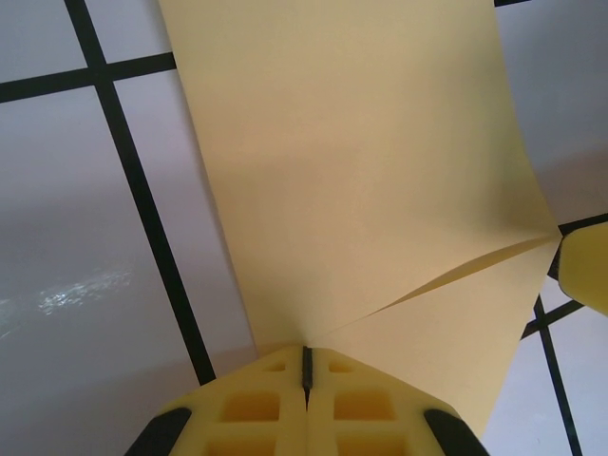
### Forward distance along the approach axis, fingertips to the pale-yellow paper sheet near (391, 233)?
Around 23 mm.

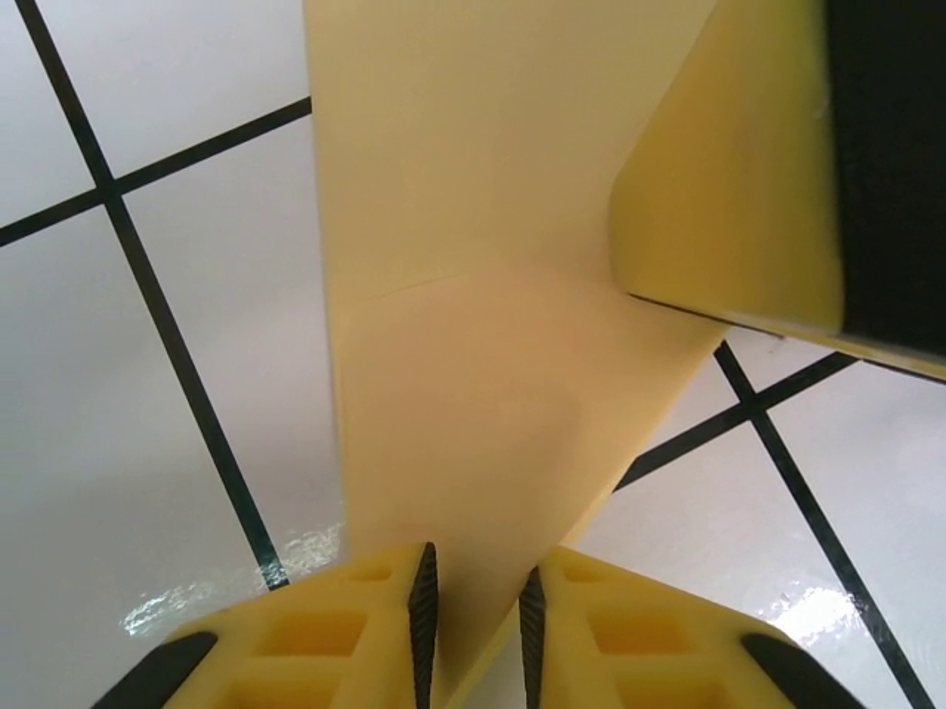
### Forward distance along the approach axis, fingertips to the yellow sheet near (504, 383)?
Around 33 mm.

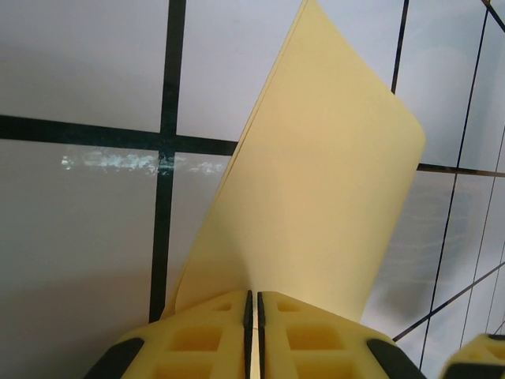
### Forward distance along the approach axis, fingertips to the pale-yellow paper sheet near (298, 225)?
Around 21 mm.

